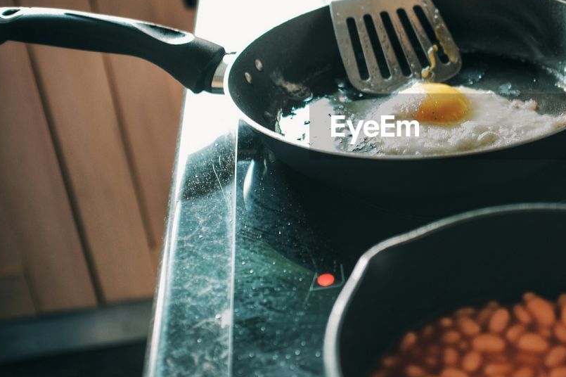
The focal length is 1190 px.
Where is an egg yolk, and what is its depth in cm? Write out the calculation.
Position in the image: (438, 103)
Opposite edges: (404, 92), (469, 109)
Size in the image = sqrt((469 - 404)^2 + (109 - 92)^2) = 67 px
Actual size: about 3.9 cm
Distance from the camera = focal length * actual size / size in the image = 1190 * 3.9 / 67 = 69.3 cm
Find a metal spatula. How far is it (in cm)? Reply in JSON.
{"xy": [385, 31], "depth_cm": 77.8}
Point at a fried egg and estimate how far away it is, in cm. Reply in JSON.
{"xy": [460, 120], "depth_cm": 69.7}
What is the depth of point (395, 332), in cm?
54.2
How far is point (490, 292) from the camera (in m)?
0.558
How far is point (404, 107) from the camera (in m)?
0.700
